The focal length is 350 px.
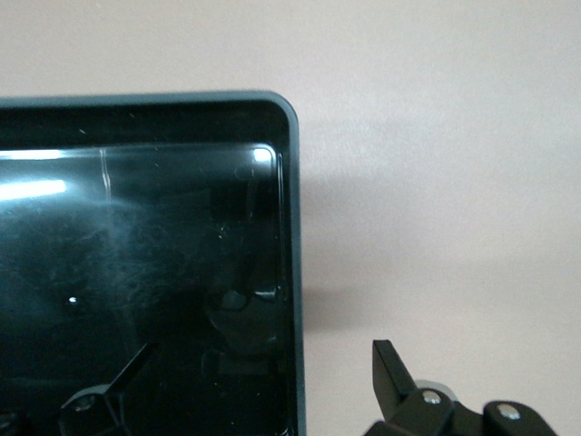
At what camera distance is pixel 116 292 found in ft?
0.828

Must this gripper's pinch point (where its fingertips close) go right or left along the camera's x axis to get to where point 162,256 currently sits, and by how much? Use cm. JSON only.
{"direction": "left", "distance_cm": 8.1}

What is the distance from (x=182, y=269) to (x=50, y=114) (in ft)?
0.408

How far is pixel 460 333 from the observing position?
256 millimetres

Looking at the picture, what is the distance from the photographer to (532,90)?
232 mm

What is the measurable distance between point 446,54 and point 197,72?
164 millimetres

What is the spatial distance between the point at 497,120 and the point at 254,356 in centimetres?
23.8

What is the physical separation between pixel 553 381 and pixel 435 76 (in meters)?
0.240

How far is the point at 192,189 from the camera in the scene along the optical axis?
242 millimetres

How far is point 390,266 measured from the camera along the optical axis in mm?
249

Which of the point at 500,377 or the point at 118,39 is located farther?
the point at 500,377

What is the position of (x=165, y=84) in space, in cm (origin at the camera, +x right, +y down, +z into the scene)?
(-8.4, -9.0, 23.2)

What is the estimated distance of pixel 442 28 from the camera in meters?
0.227

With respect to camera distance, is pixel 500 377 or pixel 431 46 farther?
pixel 500 377

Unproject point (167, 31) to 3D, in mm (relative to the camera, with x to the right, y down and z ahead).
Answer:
(-82, -123, 228)

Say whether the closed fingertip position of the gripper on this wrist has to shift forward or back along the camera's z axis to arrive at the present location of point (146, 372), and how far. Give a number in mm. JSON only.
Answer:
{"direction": "back", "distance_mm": 33}

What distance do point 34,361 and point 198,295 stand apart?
13.4cm

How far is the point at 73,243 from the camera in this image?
9.75 inches

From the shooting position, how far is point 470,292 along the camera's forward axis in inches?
9.91

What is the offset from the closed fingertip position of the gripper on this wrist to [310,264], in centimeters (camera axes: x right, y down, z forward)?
(2.3, -2.8, 8.6)

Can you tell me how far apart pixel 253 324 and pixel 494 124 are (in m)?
0.217

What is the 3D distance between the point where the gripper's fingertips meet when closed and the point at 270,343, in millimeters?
99

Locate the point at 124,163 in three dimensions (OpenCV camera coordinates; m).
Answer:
(-0.115, -0.039, 0.240)

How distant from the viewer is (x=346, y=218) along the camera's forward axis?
0.244m

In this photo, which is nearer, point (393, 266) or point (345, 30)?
point (345, 30)
